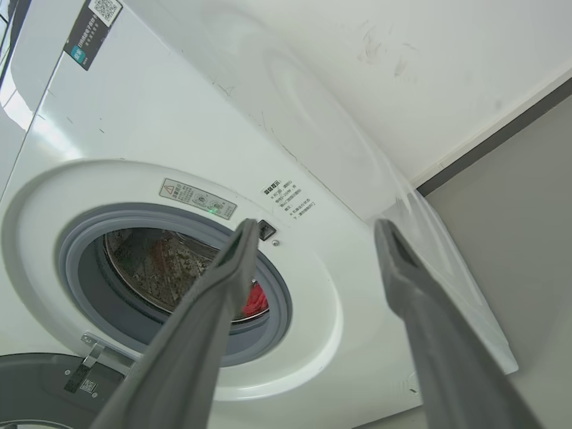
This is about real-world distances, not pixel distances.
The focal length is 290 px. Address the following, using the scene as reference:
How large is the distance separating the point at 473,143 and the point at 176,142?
83.3cm

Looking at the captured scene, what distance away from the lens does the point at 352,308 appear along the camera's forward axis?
378 mm

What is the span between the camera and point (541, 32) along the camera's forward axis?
0.626 metres

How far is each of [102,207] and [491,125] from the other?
0.912 meters

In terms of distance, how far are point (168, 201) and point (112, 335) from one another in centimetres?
32.1

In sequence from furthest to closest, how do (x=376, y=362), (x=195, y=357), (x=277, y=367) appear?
(x=277, y=367)
(x=376, y=362)
(x=195, y=357)

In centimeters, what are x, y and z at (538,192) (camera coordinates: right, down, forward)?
(57.1, -5.1, 61.0)

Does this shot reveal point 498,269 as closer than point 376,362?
No

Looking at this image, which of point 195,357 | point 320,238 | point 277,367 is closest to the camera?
point 195,357

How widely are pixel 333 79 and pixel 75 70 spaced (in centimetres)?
63.4

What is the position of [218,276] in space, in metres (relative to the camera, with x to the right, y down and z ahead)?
(-0.019, 0.017, 0.084)

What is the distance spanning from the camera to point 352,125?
25.37 inches

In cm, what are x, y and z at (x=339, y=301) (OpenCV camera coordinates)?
(6.8, 11.0, 37.2)

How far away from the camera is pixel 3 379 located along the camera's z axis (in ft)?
1.456

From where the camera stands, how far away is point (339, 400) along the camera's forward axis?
0.523 meters

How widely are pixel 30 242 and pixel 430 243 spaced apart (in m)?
0.602

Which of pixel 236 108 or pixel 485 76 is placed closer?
pixel 236 108

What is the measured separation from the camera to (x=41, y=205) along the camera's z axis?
1.205ft

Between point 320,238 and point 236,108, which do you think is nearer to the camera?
point 236,108

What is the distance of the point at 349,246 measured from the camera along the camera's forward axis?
1.058ft

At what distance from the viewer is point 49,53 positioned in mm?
252

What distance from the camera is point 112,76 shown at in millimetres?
254

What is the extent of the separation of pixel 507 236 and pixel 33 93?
2.657ft
